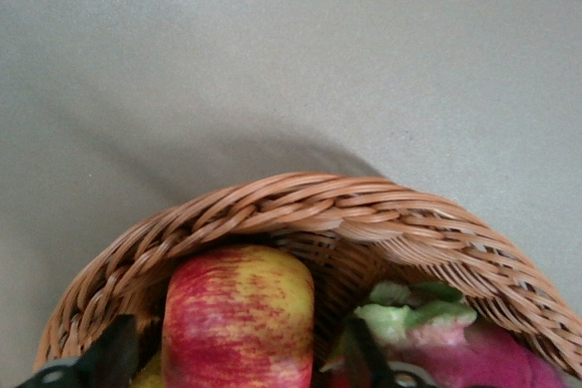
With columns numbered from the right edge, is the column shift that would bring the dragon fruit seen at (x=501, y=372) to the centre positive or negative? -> Positive.
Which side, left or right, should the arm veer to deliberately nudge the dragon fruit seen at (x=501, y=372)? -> Right.
